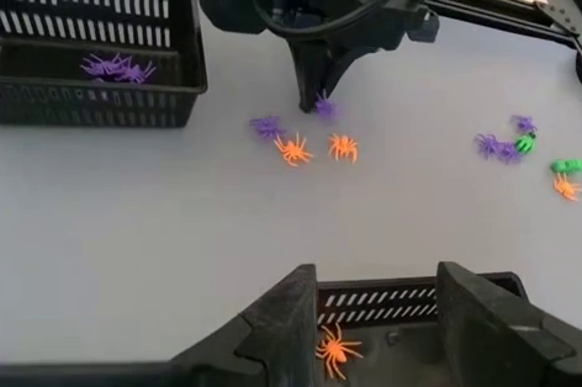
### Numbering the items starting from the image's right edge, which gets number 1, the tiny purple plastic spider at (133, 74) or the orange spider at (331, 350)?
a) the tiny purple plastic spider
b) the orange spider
b)

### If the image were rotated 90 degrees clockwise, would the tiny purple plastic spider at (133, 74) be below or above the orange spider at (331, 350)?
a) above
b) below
a)

